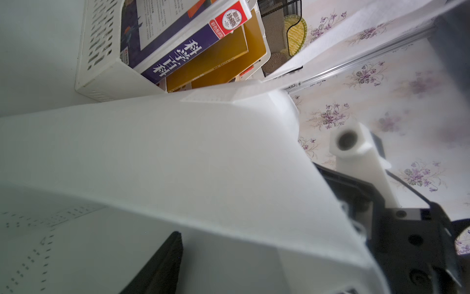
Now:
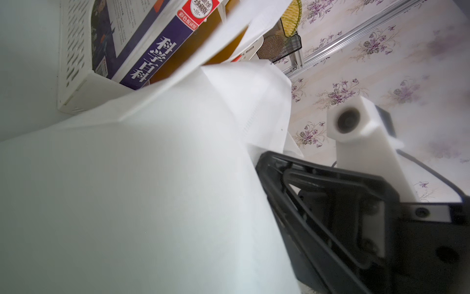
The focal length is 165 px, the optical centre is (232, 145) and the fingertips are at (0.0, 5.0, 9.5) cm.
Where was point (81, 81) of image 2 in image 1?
[106, 67]
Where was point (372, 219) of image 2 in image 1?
[363, 214]
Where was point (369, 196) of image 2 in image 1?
[361, 197]
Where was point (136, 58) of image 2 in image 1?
[162, 55]
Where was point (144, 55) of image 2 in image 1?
[170, 52]
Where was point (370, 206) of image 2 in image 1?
[361, 204]
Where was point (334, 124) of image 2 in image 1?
[336, 142]
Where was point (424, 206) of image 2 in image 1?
[403, 209]
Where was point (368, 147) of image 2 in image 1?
[362, 163]
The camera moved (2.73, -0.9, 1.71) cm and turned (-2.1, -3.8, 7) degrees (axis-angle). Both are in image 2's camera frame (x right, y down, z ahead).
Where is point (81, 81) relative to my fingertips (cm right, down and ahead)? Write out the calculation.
Same point in image 1: (106, 67)
Lens distortion: small
With the camera's turn undone = (106, 67) rotated by (2.1, 3.8, -7) degrees = (112, 78)
Shift in x = 112 - 81 = 31 px
Pixels from centre = 112 - 232 = -120 px
Depth = (focal length * move right - pixels from centre * move ahead) / shift = (165 * 2.73 - (-120) * 1.71) / 31 = (450.45 - (-205.2)) / 31 = 655.65 / 31 = 21.1 cm
Right of the camera ≈ -19.3 cm
Down from the camera ≈ -7.7 cm
Offset = (right, down, depth) - fingertips = (-19.3, -7.7, 21.1) - (0.0, 5.0, 9.5) = (-19.3, -12.7, 11.6) cm
Between the fingers? no
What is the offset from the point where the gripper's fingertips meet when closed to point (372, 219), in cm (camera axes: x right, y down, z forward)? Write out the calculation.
Same point in image 1: (363, 214)
Lens distortion: small
With the camera's turn undone = (363, 214) rotated by (2.1, 3.8, -7) degrees = (388, 193)
Shift in y = 193 - 219 = -26 px
Pixels from centre = 193 - 145 = 48 px
Depth = (focal length * move down - pixels from centre * move ahead) / shift = (165 * (-0.9) - 48 * 1.71) / (-26) = (-148.5 - 82.08) / (-26) = -230.58 / (-26) = 8.9 cm
Right of the camera ≈ 7.6 cm
Down from the camera ≈ 3.7 cm
Offset = (right, down, depth) - fingertips = (7.6, 3.7, 8.9) - (0.0, 5.0, 9.5) = (7.6, -1.3, -0.6) cm
Between the fingers? no
